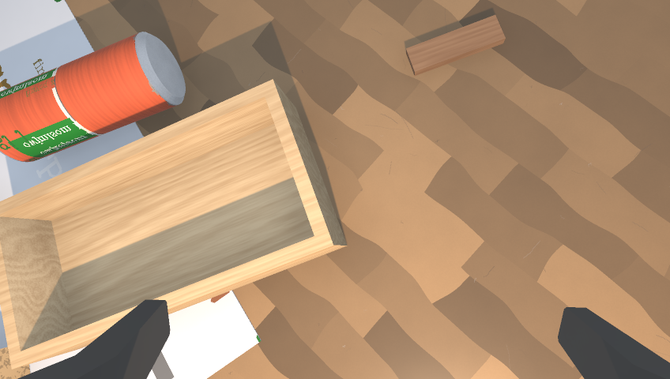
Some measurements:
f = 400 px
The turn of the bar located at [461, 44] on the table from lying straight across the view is 17 degrees.
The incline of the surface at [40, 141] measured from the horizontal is 68 degrees.
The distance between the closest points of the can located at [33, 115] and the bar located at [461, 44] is 165 millimetres.
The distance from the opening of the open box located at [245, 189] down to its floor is 42 millimetres.
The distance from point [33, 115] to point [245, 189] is 151 millimetres.
